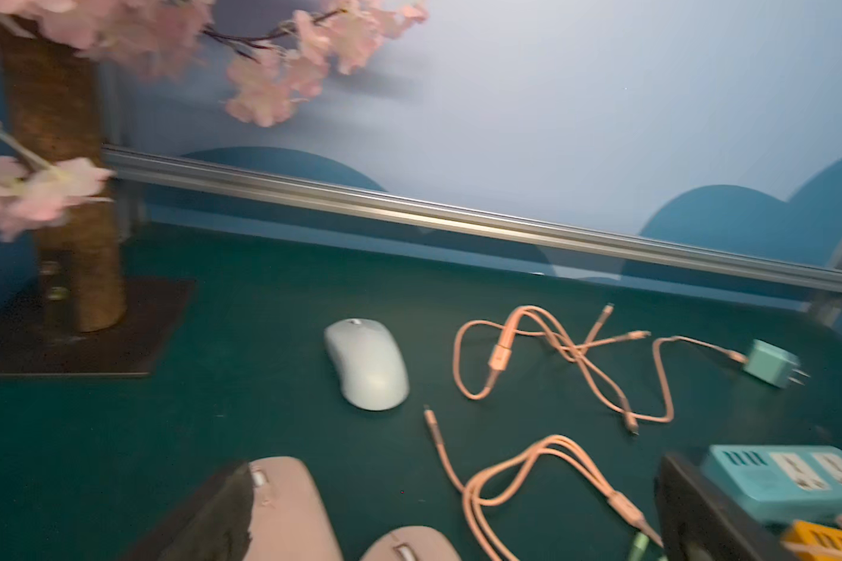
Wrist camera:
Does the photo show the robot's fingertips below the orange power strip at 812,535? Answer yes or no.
No.
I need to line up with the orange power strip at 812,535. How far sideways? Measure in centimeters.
To line the gripper up with the orange power strip at 812,535, it needs to move 26.1 centimeters to the right.
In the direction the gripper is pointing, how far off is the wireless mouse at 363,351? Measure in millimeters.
Only counting the approach direction, the wireless mouse at 363,351 is forward of the fingertip plane by 211 millimeters.
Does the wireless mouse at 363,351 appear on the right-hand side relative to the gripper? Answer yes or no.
no
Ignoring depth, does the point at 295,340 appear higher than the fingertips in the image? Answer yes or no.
Yes.
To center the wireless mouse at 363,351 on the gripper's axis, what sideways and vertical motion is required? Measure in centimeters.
To center the wireless mouse at 363,351 on the tool axis, the gripper moves 8.0 centimeters to the left and 16.0 centimeters down.
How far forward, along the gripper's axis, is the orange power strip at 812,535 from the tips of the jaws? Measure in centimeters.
Looking down the gripper's axis, the fingertips are behind the orange power strip at 812,535 by 10.2 centimeters.
